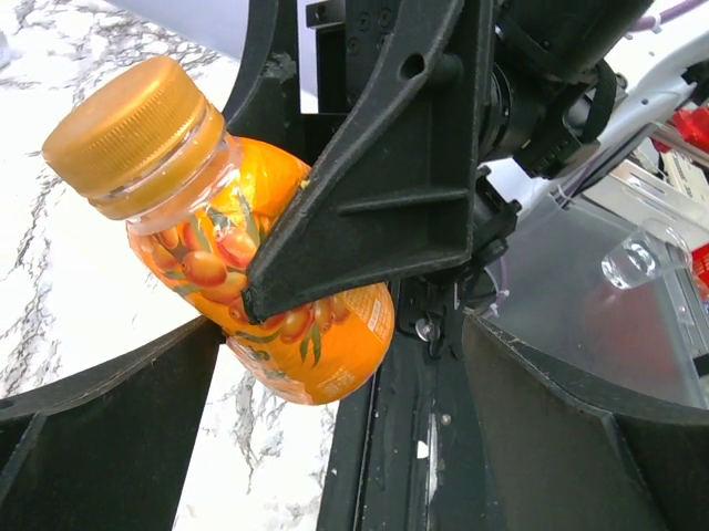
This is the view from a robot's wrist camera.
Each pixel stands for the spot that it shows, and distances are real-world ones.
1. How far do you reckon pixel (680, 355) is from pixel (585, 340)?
About 19.7 centimeters.
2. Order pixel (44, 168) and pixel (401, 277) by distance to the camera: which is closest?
Pixel (401, 277).
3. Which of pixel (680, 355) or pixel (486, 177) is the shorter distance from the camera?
Pixel (486, 177).
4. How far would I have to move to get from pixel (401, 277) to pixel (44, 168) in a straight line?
About 43.6 centimeters.
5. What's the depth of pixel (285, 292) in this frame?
About 11.5 centimeters.
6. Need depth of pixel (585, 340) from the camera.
About 58.9 centimeters.
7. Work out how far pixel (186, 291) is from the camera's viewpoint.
About 11.4 centimeters.
